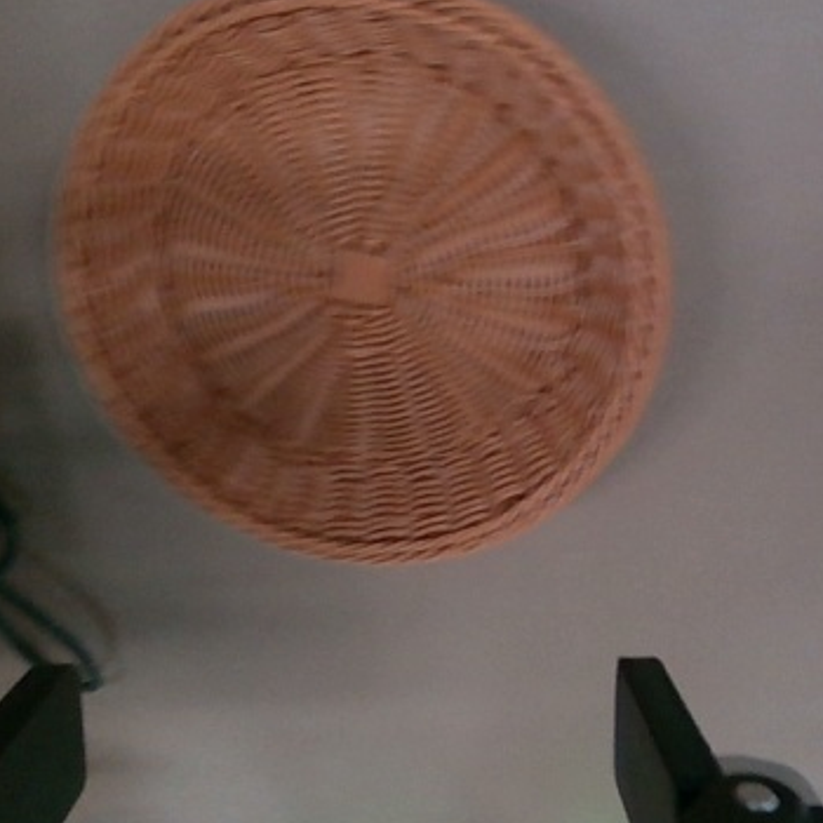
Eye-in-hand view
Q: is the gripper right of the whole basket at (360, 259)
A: Yes.
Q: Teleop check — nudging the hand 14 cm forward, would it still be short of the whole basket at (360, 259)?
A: Yes.
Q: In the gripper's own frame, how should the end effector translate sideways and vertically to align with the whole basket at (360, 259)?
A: Left: 4.3 cm, then up: 5.4 cm.
